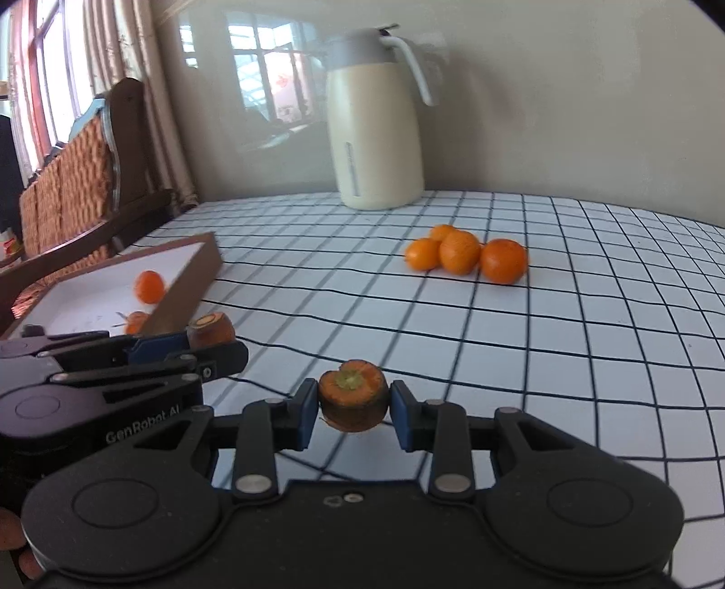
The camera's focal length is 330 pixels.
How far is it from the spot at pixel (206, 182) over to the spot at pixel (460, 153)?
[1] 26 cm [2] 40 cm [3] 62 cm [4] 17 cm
3
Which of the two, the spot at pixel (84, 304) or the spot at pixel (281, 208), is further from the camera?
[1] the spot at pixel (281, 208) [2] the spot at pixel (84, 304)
1
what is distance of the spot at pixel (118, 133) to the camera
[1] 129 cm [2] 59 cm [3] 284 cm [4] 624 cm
2
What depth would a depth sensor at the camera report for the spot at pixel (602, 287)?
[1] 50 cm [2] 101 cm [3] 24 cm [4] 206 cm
3
